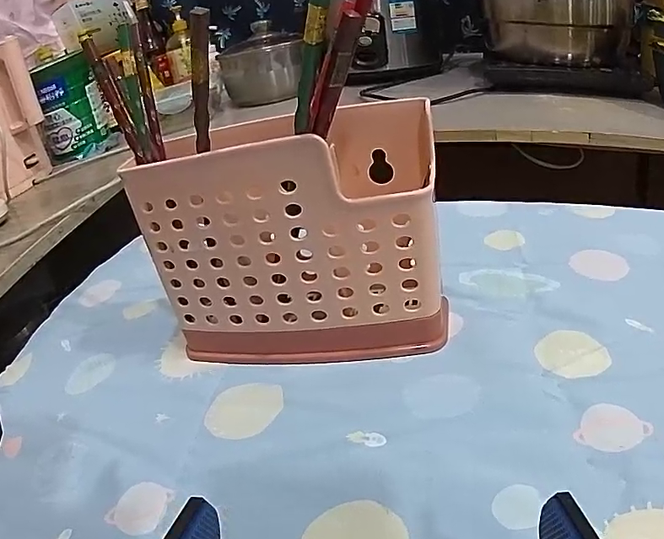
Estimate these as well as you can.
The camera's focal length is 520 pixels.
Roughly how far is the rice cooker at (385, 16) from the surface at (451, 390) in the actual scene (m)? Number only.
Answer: 0.770
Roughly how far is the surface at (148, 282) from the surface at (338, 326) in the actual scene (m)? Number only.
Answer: 0.247
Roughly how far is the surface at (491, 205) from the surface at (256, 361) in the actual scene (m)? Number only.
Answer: 0.282
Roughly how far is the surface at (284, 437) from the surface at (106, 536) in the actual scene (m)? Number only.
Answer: 0.118
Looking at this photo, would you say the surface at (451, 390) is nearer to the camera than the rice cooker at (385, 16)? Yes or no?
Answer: yes
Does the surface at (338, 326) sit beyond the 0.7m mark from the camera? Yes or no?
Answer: no
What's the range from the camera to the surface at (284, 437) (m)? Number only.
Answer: 0.281
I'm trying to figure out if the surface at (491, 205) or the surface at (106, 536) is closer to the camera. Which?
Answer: surface at (106, 536)
